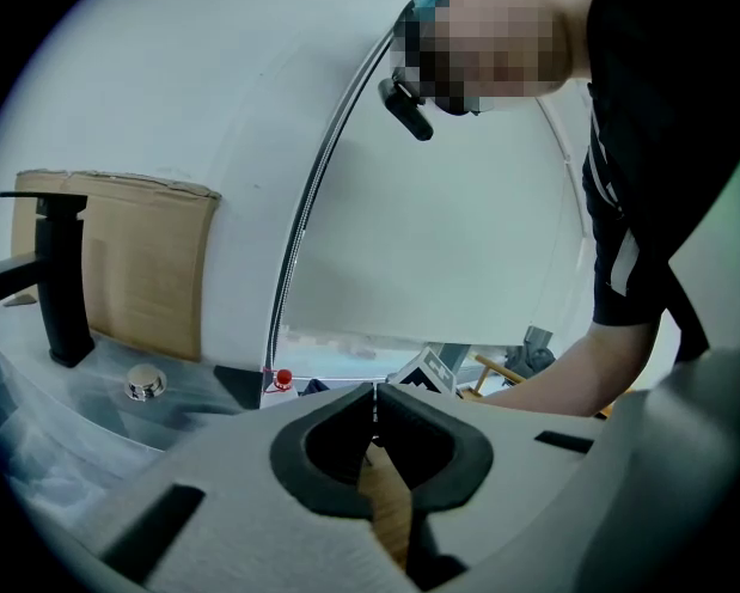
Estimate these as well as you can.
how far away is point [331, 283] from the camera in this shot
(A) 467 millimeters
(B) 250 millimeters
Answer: A
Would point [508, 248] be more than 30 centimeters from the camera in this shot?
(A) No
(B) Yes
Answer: B
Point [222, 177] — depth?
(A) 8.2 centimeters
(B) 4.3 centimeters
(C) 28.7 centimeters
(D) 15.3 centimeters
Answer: D
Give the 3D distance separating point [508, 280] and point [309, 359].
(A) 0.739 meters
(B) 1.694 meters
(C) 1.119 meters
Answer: C
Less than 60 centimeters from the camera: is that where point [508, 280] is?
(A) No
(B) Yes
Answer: A
